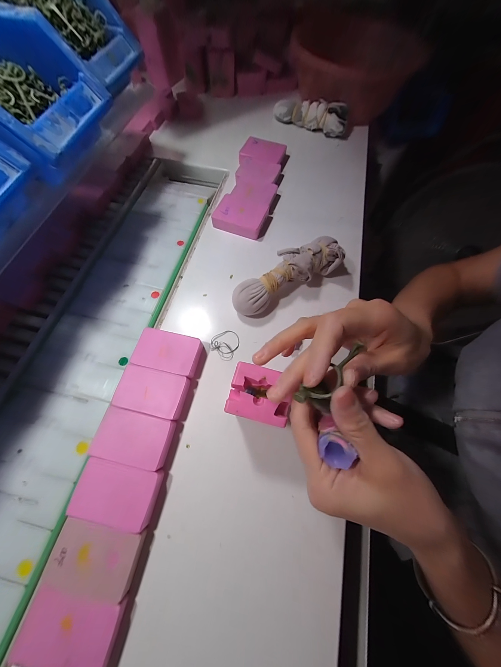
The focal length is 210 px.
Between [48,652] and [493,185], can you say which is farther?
[493,185]

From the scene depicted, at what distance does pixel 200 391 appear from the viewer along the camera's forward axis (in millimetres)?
252

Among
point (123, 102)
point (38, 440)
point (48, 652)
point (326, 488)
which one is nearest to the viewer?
point (326, 488)

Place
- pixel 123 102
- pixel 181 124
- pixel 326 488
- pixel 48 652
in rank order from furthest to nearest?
pixel 181 124 → pixel 123 102 → pixel 48 652 → pixel 326 488

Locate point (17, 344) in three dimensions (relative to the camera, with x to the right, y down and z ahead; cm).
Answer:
(-29.4, 1.3, 27.0)

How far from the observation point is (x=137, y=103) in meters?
0.33

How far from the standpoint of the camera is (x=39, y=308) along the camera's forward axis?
0.29 metres

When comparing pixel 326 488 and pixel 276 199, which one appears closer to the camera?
pixel 326 488

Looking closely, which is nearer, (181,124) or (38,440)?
(38,440)

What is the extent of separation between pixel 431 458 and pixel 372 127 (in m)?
0.62

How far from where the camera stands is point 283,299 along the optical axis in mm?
301

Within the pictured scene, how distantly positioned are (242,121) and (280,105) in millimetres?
88

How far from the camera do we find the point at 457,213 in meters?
0.64

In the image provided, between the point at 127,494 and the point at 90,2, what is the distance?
0.54 metres

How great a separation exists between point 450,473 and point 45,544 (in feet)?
1.47

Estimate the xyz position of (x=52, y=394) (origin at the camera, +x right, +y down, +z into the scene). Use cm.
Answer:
(-22.0, 6.9, 23.9)

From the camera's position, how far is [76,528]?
0.19 metres

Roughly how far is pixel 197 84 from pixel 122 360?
0.66 metres

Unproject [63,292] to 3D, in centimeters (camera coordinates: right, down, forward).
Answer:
(-26.5, -5.8, 30.3)

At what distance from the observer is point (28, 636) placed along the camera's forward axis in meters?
0.16

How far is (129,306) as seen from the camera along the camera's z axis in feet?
0.93

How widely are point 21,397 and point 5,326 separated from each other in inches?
4.16

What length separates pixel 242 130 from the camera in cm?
46.1
